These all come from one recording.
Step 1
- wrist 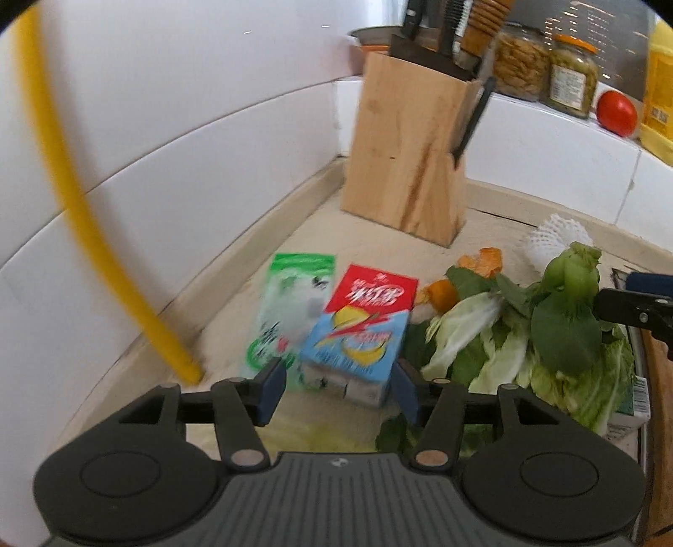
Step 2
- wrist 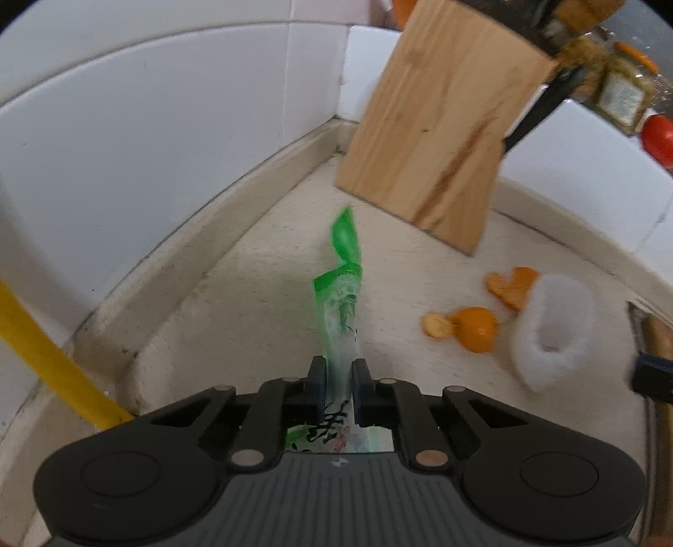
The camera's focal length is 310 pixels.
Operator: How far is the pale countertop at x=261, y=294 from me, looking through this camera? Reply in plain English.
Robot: The estimated depth of the pale countertop at x=261, y=294 from the camera is 22.0 centimeters.
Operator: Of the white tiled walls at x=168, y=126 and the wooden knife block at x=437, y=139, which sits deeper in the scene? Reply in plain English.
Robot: Between the white tiled walls at x=168, y=126 and the wooden knife block at x=437, y=139, the object deeper in the scene is the wooden knife block.
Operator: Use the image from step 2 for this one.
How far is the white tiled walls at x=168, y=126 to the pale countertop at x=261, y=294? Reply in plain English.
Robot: The pale countertop at x=261, y=294 lies at a distance from the white tiled walls at x=168, y=126 of about 13.2 centimeters.
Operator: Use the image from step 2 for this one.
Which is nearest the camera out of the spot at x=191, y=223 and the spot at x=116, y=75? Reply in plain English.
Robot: Of the spot at x=191, y=223 and the spot at x=116, y=75, the lower depth value goes to the spot at x=116, y=75.
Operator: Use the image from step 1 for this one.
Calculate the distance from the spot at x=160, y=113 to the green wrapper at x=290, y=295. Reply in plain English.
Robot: The 3D distance between the spot at x=160, y=113 and the green wrapper at x=290, y=295 comes to 20.9 centimeters.
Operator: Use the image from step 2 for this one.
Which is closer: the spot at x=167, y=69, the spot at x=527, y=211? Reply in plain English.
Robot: Weighing the spot at x=167, y=69 against the spot at x=527, y=211 for camera distance, the nearer is the spot at x=167, y=69.
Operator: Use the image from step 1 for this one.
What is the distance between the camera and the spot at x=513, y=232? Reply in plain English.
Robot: The spot at x=513, y=232 sits 37.9 centimeters from the camera.
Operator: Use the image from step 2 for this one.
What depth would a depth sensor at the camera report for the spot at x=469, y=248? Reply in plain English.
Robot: Seen from the camera, the spot at x=469, y=248 lies at a depth of 27.1 centimeters.
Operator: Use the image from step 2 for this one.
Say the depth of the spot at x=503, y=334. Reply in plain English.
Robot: From the lens, the spot at x=503, y=334 is about 22.5 centimeters away.
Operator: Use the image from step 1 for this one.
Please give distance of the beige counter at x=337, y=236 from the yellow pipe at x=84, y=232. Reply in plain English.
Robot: The direct distance between the beige counter at x=337, y=236 and the yellow pipe at x=84, y=232 works out to 28.5 centimeters.
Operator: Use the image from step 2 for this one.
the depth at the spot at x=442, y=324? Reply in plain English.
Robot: The distance between the lens and the spot at x=442, y=324 is 21.7 centimeters.
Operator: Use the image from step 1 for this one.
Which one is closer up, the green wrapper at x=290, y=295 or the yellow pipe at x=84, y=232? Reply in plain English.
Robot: Comparing the green wrapper at x=290, y=295 with the yellow pipe at x=84, y=232, the nearer to the camera is the yellow pipe.
